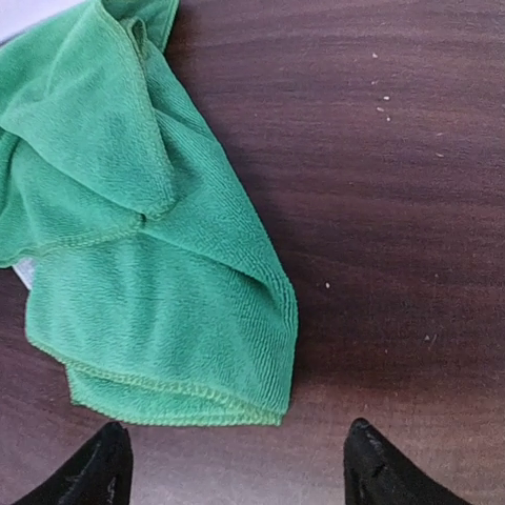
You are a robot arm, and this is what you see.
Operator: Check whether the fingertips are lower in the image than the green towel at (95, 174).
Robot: Yes.
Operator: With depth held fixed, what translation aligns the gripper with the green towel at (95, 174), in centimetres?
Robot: 6.3 cm left and 5.8 cm up.
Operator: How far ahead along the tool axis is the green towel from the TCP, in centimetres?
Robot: 9.0 cm from the fingertips.
